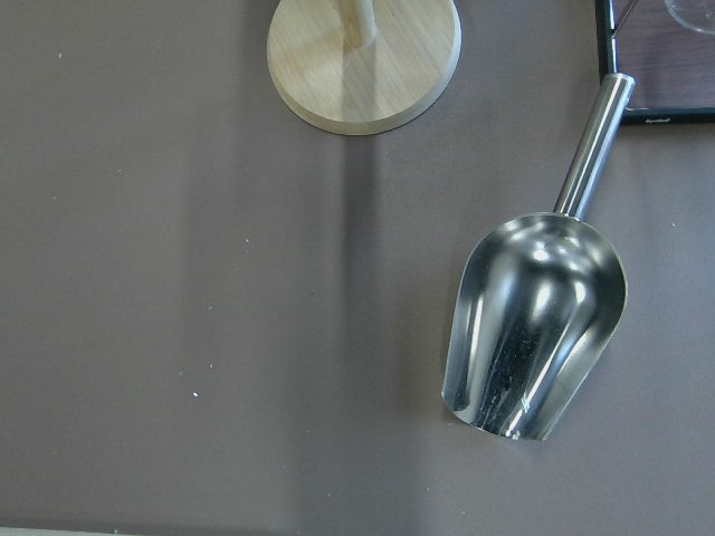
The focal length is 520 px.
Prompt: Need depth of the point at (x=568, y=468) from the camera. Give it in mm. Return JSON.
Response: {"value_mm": 337}

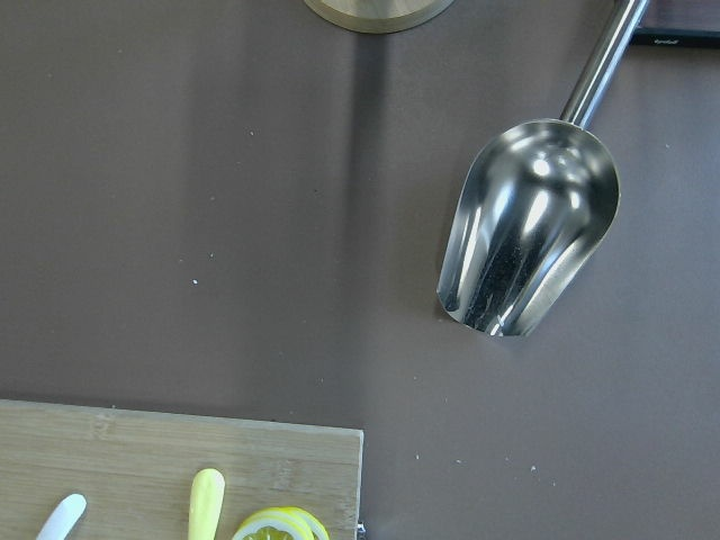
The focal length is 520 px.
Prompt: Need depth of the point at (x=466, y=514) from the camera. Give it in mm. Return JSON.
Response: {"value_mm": 366}

